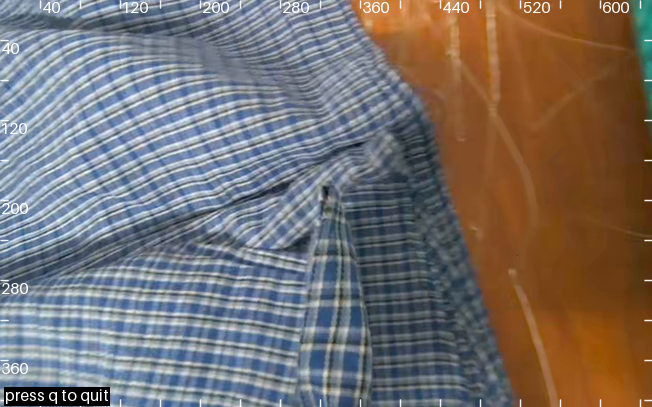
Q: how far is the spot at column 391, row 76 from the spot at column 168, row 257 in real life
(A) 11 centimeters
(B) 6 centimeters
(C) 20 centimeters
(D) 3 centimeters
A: (A)
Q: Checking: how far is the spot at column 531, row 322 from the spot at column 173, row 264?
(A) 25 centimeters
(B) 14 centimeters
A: (B)
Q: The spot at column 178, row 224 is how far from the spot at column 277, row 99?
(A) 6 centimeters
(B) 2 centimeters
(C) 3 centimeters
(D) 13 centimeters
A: (A)
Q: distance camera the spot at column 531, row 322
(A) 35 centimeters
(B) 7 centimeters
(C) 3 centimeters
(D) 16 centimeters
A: (D)
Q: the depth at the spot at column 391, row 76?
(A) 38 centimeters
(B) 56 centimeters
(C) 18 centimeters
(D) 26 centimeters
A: (C)
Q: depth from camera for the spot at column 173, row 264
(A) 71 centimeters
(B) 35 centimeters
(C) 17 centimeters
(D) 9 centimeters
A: (C)
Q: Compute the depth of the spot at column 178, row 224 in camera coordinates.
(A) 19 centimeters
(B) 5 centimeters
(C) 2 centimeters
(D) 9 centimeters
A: (A)
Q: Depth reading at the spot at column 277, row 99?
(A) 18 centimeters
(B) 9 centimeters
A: (A)
